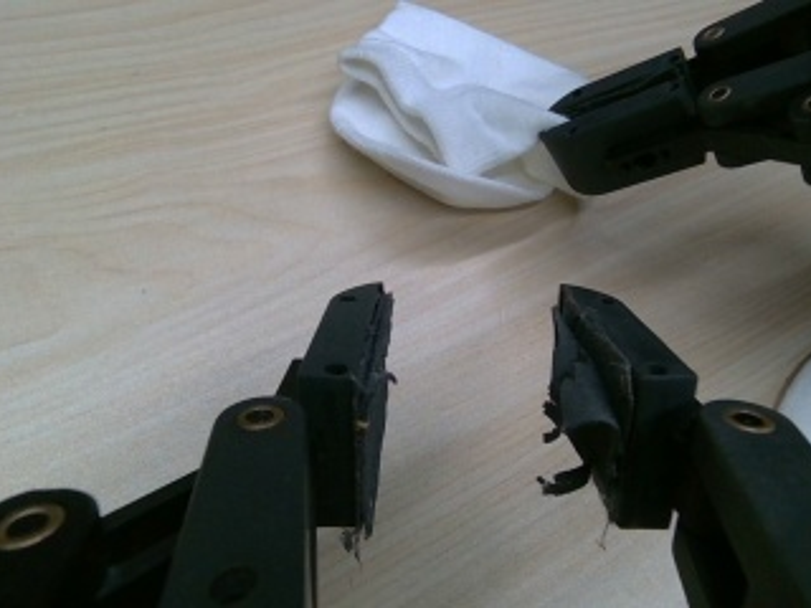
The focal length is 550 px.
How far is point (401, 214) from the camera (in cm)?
17.1
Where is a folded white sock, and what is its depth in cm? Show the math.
Position in the image: (447, 115)
Endpoints: (341, 62), (549, 154)
Span in pixels = √((549 − 341)² + (154 − 62)²) = 227 px
Physical span ≈ 7.2 cm
Distance = focal length × physical span ÷ span in pixels = 550 × 7.2 ÷ 227 = 17.4 cm
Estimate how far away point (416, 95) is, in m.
0.166
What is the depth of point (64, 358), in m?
0.127
